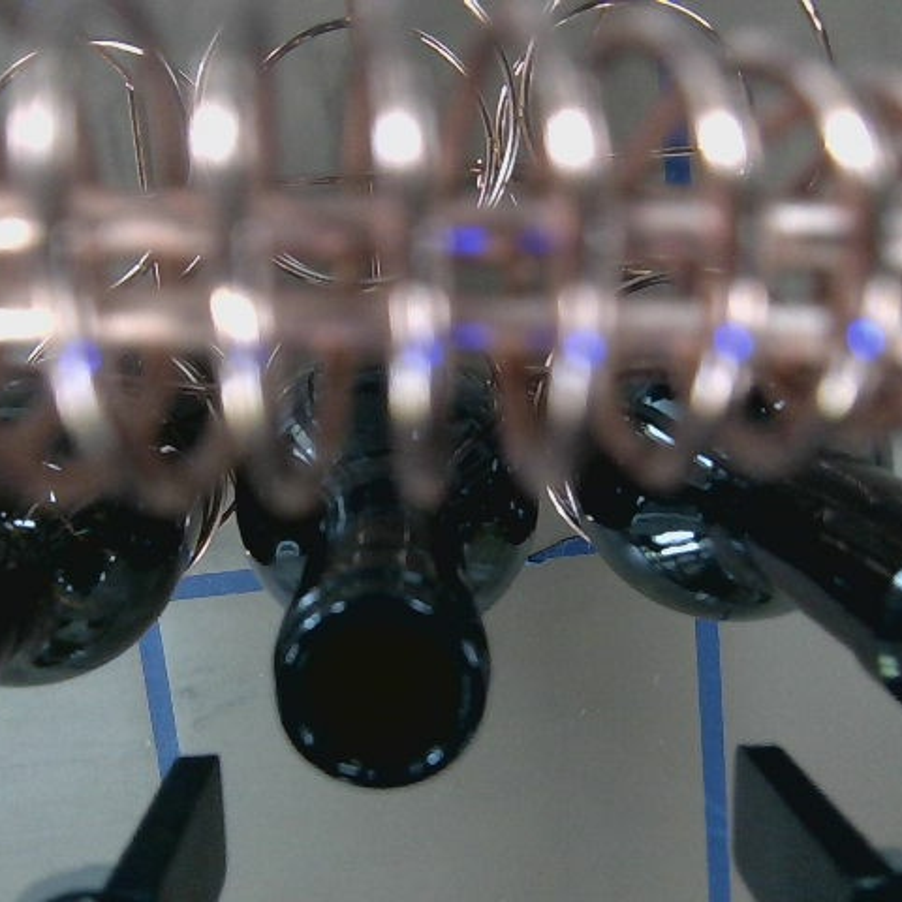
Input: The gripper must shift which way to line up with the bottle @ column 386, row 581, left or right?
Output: left
